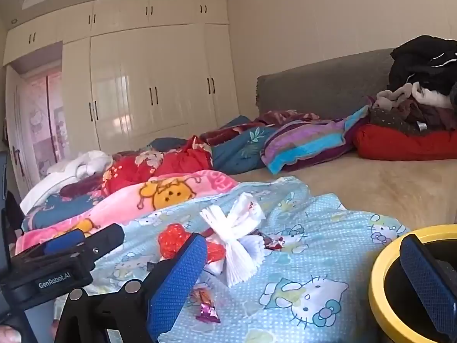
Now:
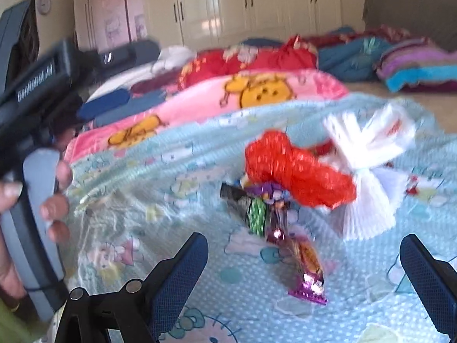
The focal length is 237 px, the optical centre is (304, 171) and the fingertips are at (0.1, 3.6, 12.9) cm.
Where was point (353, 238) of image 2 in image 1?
[234, 283]
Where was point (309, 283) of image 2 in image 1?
[206, 310]
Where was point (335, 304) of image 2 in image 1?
[226, 321]
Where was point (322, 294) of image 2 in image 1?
[217, 317]
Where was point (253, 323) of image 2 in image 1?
[180, 341]
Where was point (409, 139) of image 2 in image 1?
[259, 214]
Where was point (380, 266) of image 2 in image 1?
[253, 296]
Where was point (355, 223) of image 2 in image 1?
[232, 274]
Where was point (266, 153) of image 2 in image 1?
[169, 238]
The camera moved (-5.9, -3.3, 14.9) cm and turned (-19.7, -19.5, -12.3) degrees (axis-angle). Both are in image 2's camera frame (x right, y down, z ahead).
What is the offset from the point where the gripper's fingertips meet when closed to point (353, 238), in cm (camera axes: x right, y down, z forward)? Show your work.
Match in image 1: (234, 283)
Lens distortion: too large to triangulate
Estimated depth ≈ 23.4 cm
Right of the camera ≈ 5.1 cm
Down from the camera ≈ 6.9 cm
From the fingertips = (right, down, depth) - fingertips = (5.1, 6.9, 23.4) - (0.1, 3.6, 12.9) = (5.0, 3.3, 10.5) cm
If I closed now, would that point be between the fingertips? no
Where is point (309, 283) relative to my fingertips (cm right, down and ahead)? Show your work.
Match in image 1: (206, 310)
Lens distortion: too large to triangulate
Estimated depth ≈ 18.4 cm
Right of the camera ≈ 0.4 cm
Down from the camera ≈ 9.5 cm
From the fingertips = (right, down, depth) - fingertips = (0.4, 9.5, 18.4) - (0.1, 3.6, 12.9) = (0.3, 5.9, 5.5) cm
If I closed now, would that point be between the fingertips? no
